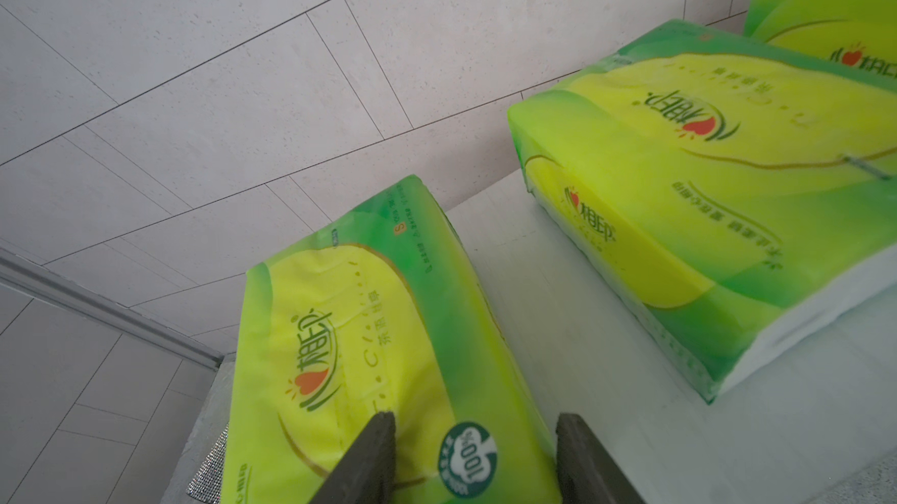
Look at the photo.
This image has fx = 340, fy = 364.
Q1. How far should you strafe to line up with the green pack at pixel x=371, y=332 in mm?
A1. To be in line with the green pack at pixel x=371, y=332, the fingertips should slide 37 mm to the left.

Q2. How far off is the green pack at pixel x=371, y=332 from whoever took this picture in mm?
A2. The camera sees the green pack at pixel x=371, y=332 at a depth of 118 mm.

